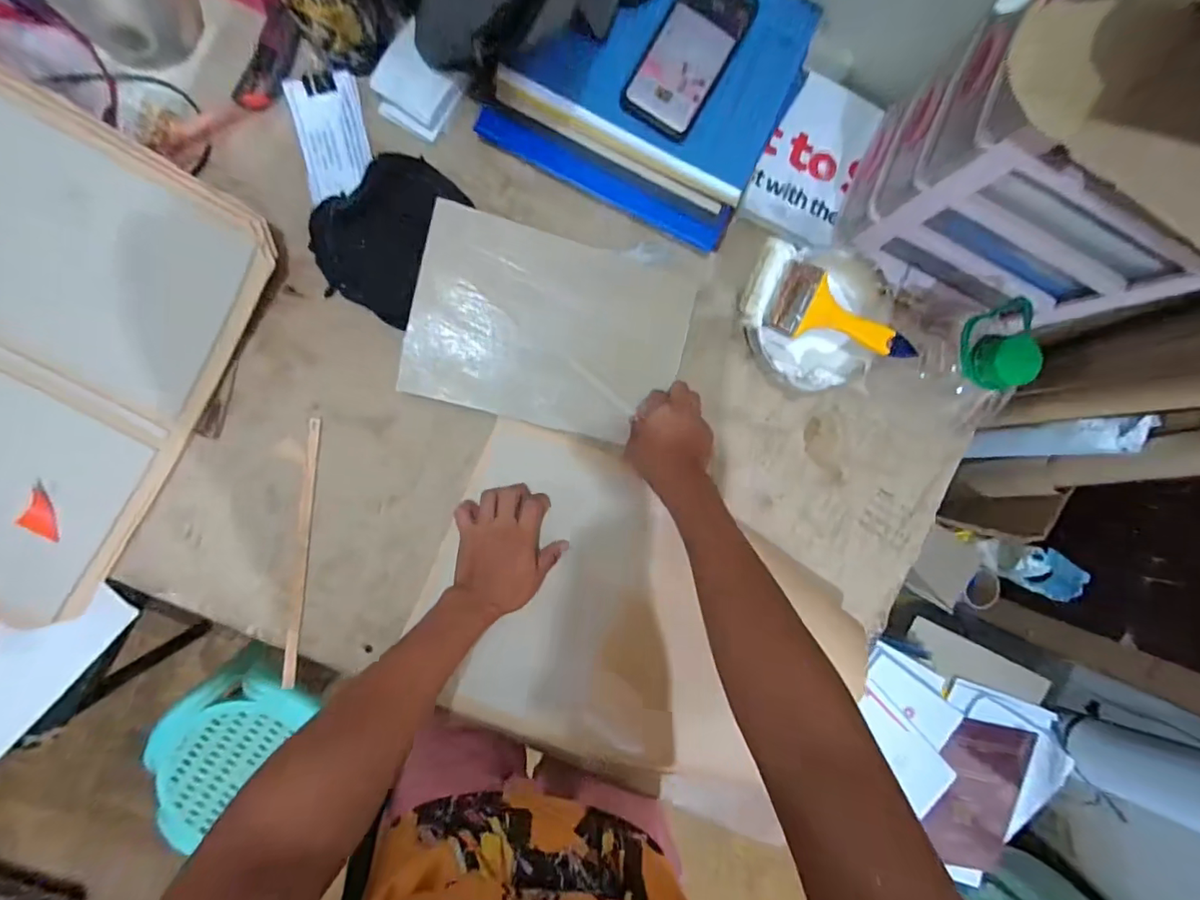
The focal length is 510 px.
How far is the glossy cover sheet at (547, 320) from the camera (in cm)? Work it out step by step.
Edge pixels: (412, 297), (680, 364)
Real size parallel to the image plane ≈ 30.5 cm
Apparent size = √((680 - 412)² + (364 - 297)²) = 276 px
Depth = focal length · real size / apparent size = 510 · 30.5 / 276 = 56.4 cm
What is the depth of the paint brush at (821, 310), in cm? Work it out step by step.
Edge pixels: (774, 295), (917, 353)
Real size parallel to the image plane ≈ 16.2 cm
Apparent size = √((917 - 774)² + (353 - 295)²) = 154 px
Depth = focal length · real size / apparent size = 510 · 16.2 / 154 = 53.6 cm
